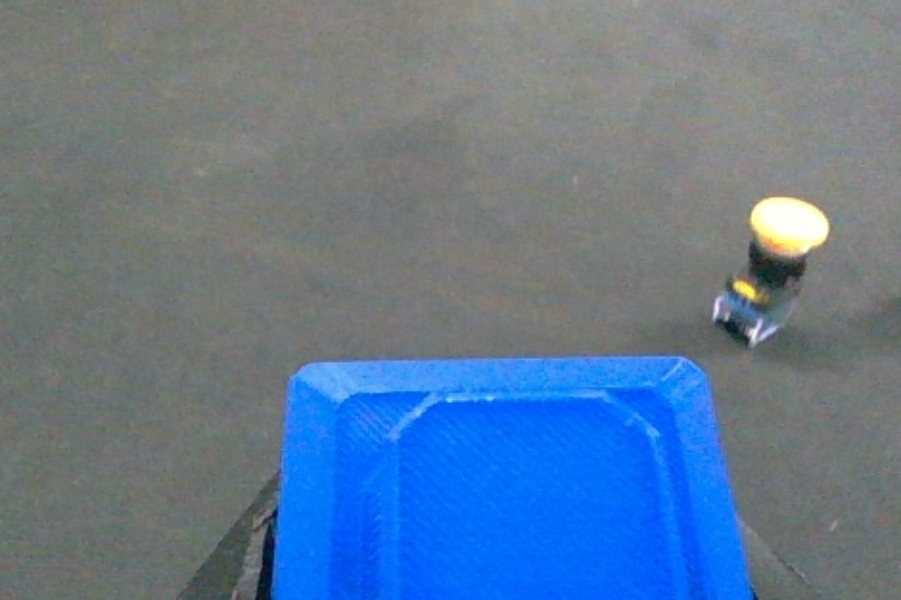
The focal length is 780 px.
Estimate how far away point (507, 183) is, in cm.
59.5
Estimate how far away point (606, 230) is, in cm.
54.8
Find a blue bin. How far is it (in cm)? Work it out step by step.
Pixel: (512, 585)
Endpoints: (275, 565), (744, 565)
Span in the image = 744 - 275 = 469 px
Real span ~ 4.3 cm
Distance from the camera = focal length * real span / span in the image = 780 * 4.3 / 469 = 7.2 cm
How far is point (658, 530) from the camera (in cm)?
6.9
